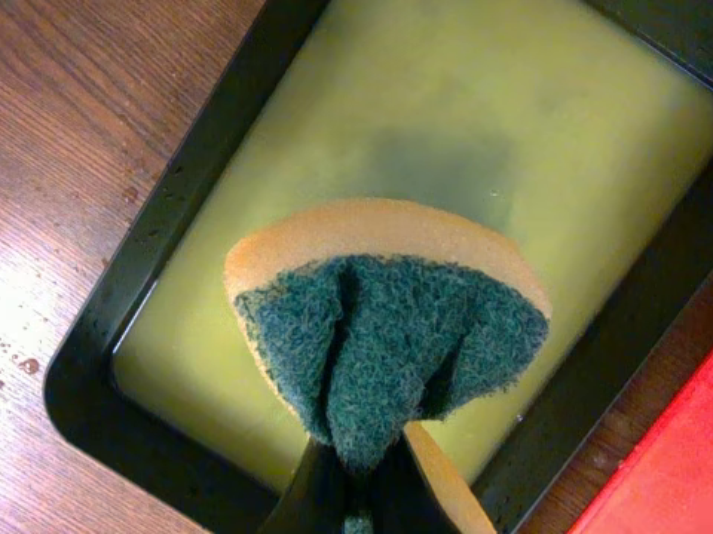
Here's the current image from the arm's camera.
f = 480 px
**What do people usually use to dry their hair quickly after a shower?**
A hair dryer

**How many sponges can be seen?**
There is one sponge.

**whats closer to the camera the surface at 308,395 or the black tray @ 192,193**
The surface at 308,395

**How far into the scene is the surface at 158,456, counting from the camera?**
20.6cm

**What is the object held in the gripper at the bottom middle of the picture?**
A sponge with a scouring side

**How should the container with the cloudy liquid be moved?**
Keep it level and move it slowly so the liquid doesn't spill over the sides.

